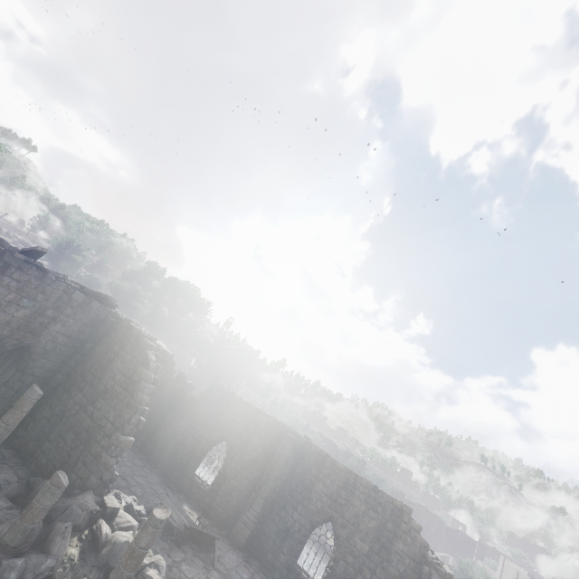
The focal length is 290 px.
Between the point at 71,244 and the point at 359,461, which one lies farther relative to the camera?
the point at 359,461

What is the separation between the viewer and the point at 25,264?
1149cm

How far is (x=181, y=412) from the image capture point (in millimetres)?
21969

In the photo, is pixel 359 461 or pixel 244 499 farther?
pixel 359 461

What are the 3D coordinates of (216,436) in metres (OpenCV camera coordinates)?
(-5.17, 10.43, 20.55)

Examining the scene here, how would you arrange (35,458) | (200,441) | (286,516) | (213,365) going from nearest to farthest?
(35,458) < (286,516) < (200,441) < (213,365)

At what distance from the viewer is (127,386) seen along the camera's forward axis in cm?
1325

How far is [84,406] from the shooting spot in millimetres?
13102

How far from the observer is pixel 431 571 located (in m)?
14.9

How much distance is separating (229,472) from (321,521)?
21.2ft

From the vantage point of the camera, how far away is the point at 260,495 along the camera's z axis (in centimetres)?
1788

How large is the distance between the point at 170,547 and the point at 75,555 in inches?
206

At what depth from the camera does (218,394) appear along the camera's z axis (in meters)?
22.1

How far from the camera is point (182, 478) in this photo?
64.4 feet

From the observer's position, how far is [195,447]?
20453mm

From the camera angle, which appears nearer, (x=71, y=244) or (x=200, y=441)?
(x=200, y=441)

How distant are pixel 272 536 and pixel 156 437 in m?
10.4

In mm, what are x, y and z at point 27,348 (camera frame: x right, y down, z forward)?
(-11542, 2611, 12758)

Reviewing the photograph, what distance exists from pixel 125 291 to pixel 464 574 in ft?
269

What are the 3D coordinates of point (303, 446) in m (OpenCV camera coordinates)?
(0.93, 10.41, 19.20)

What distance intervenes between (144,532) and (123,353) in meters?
8.47

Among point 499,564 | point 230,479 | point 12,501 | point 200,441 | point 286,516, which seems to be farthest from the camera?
point 499,564

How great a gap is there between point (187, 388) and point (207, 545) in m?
10.5
